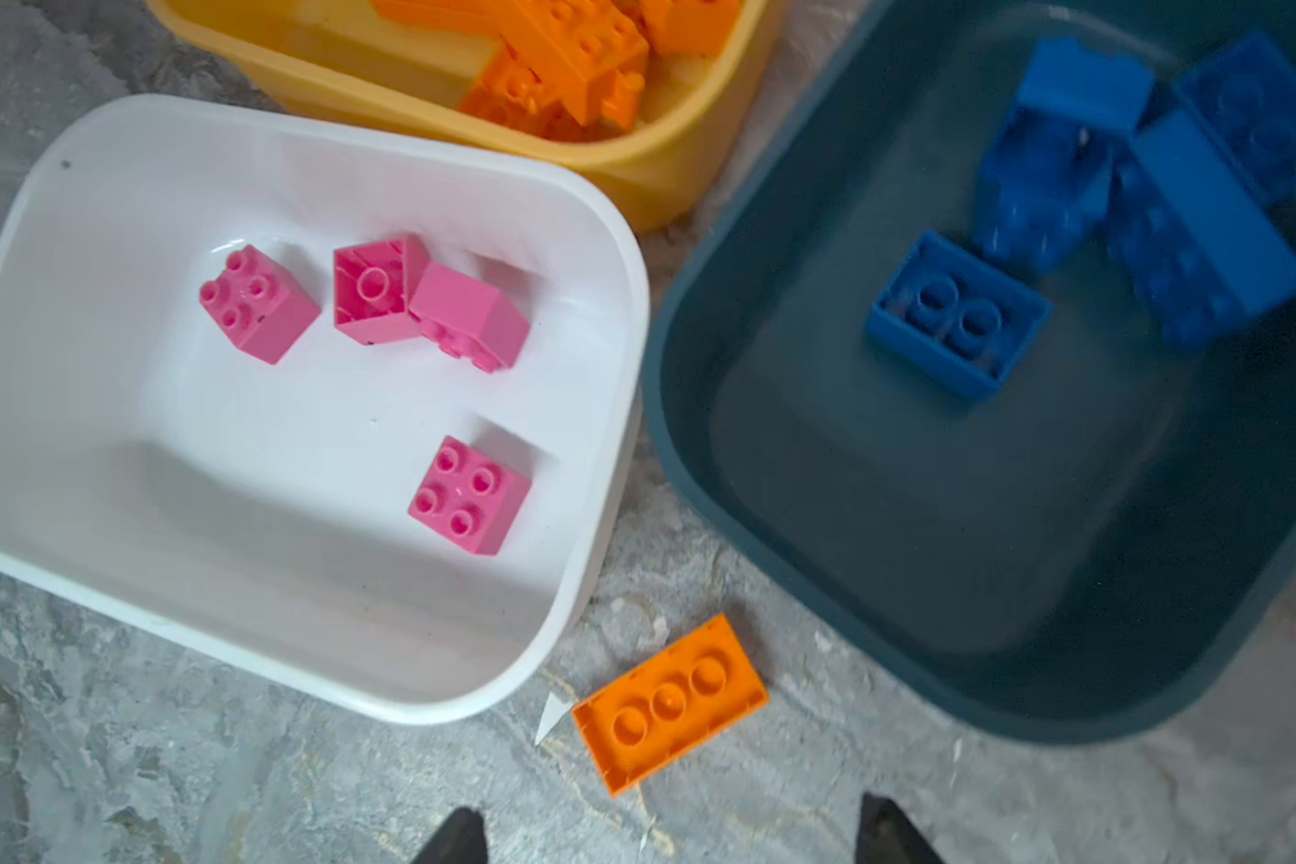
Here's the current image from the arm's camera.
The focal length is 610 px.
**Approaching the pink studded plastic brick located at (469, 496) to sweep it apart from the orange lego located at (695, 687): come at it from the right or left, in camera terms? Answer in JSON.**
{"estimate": "right"}

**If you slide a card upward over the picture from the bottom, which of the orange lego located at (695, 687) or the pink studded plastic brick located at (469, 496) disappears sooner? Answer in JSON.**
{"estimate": "the orange lego"}

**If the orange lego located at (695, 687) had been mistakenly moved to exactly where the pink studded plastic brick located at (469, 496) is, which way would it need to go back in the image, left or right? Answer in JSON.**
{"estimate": "right"}

